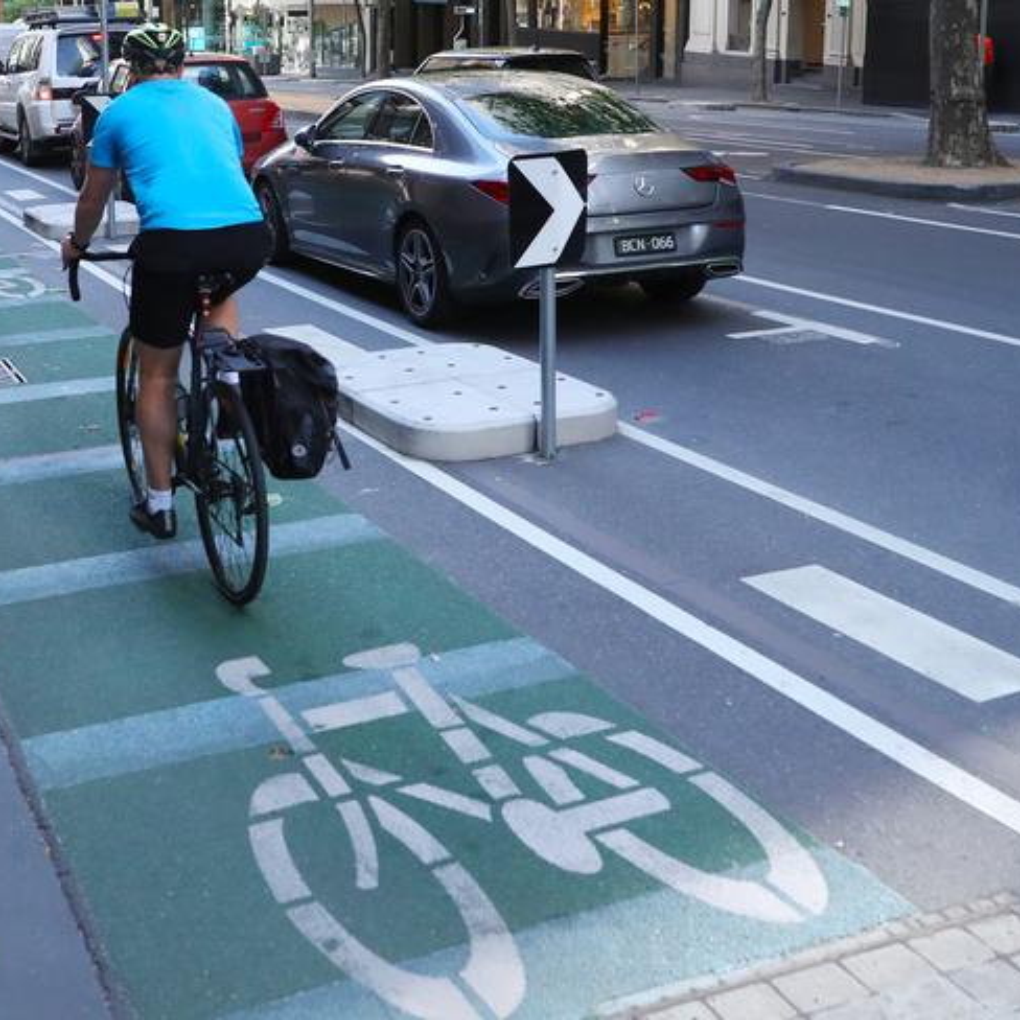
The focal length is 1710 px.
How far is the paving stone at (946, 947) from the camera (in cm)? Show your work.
Endpoints: (909, 942), (995, 955)
True size ≈ 18.9 cm
Size in pixels = √((995 - 909)² + (955 - 942)²) = 87 px
Distance from the camera = focal length · true size / size in pixels = 1710 · 18.9 / 87 = 371.5 cm
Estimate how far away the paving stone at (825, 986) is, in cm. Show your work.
Endpoints: (772, 981), (867, 994)
True size ≈ 20.0 cm
Size in pixels = √((867 - 772)² + (994 - 981)²) = 96 px
Distance from the camera = focal length · true size / size in pixels = 1710 · 20.0 / 96 = 356.2 cm
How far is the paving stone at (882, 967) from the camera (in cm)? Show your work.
Endpoints: (841, 961), (934, 974)
True size ≈ 20.2 cm
Size in pixels = √((934 - 841)² + (974 - 961)²) = 94 px
Distance from the camera = focal length · true size / size in pixels = 1710 · 20.2 / 94 = 367.5 cm
